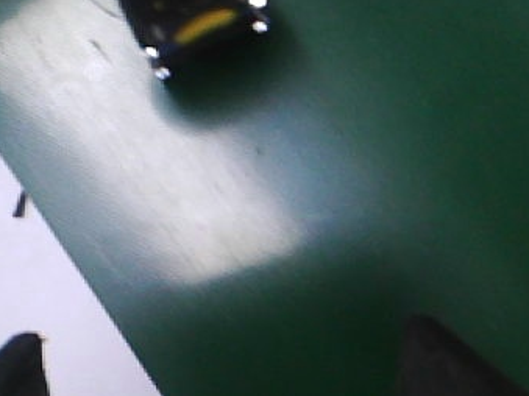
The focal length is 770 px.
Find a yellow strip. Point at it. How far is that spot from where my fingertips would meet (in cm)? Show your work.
Where the fingertips would meet: pixel (235, 386), depth ≈ 11.7 cm
Yellow strip: pixel (200, 25), depth ≈ 15.4 cm
Forward = object depth − fingertip depth = 15.4 − 11.7 = 3.7 cm
Right of the fingertips ≈ -0.6 cm
Down from the fingertips ≈ -6.2 cm
Total distance = √(forward² + right² + down²) = √(3.7² + (-0.6)² + (-6.2)²) = 7.2 cm
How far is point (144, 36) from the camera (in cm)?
15.8
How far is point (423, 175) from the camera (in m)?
0.181
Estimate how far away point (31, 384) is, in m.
0.101
